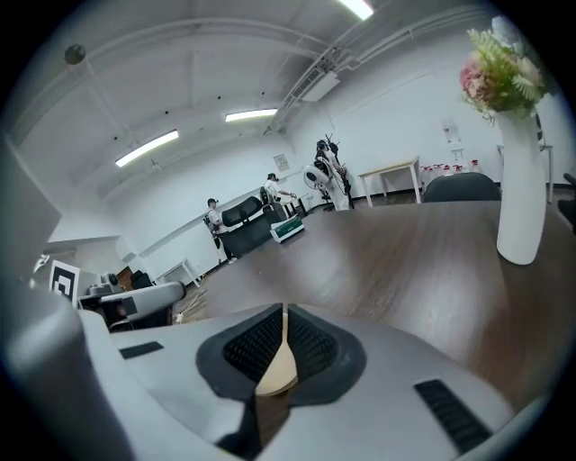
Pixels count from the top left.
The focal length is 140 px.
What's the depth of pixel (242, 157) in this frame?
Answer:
~3.34 m
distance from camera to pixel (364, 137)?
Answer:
~2.26 m
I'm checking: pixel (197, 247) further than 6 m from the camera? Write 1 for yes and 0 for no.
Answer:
0
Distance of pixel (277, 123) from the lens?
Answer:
~3.32 m
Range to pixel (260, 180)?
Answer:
~3.62 m
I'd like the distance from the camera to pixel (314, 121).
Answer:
~2.89 m
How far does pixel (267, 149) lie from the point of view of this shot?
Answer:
~3.64 m
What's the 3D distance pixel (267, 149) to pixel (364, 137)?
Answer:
~2.64 m
